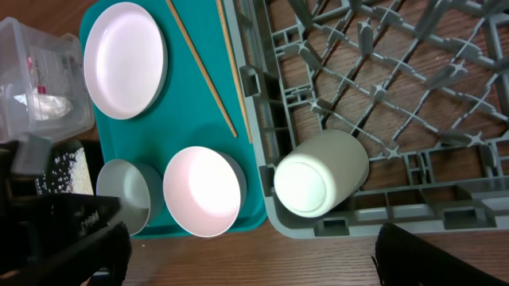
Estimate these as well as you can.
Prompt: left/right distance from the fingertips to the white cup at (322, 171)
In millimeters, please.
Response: Should be 54 mm right.

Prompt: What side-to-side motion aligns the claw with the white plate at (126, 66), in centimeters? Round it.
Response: 22 cm left to line up with the white plate at (126, 66).

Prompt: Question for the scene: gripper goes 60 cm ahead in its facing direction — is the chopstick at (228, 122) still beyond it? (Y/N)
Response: N.

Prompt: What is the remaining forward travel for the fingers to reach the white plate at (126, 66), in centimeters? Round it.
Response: 38 cm or so.

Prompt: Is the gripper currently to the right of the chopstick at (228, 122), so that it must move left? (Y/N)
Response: Y.

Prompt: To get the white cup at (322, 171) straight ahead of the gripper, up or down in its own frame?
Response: For pointing at the white cup at (322, 171), the required vertical shift in gripper coordinates is down.

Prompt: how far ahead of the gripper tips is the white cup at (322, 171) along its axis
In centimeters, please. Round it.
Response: Looks like 10 cm.

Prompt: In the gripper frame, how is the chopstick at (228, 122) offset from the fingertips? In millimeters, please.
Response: Measured from the fingertips in gripper coordinates, the chopstick at (228, 122) lies 35 mm left, 54 mm down and 265 mm forward.

